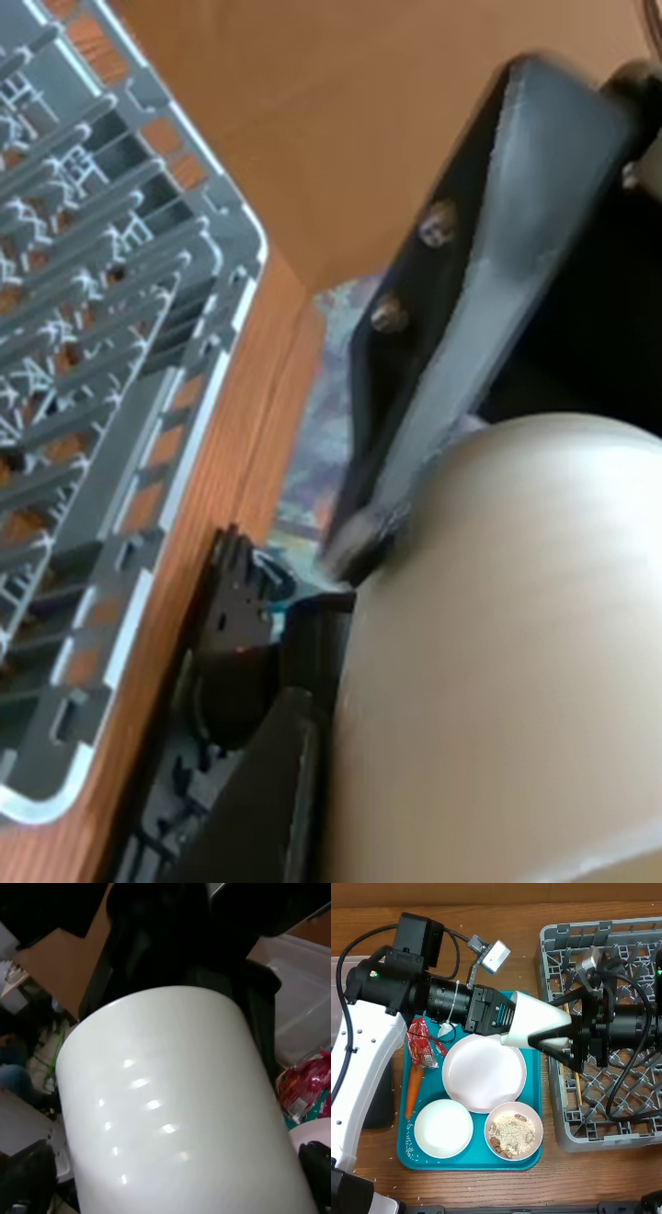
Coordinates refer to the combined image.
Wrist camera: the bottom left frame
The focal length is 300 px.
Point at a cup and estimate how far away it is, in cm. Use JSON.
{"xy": [172, 1094], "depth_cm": 7.1}
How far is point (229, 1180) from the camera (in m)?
0.063
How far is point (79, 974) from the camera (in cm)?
87.1
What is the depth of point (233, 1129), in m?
0.069
